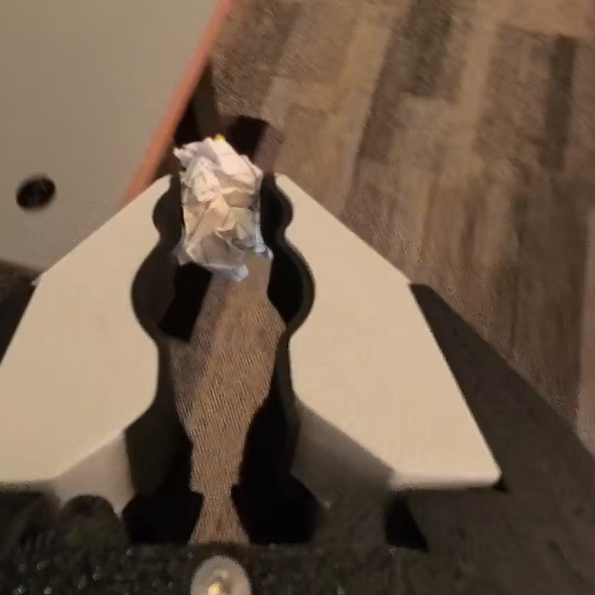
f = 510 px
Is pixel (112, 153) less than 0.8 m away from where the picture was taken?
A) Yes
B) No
A)
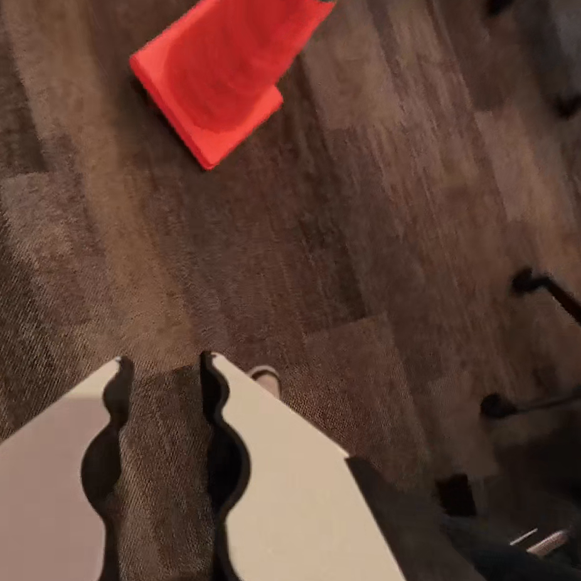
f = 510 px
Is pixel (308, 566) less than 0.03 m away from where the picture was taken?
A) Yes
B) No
B)
